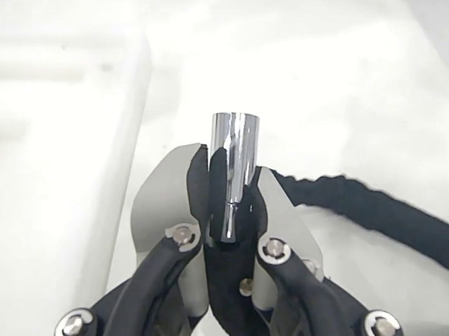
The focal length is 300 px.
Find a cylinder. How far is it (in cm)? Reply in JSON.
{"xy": [233, 132], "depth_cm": 11.2}
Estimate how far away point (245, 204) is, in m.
0.108
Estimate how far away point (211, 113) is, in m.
0.295
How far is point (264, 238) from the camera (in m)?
0.091
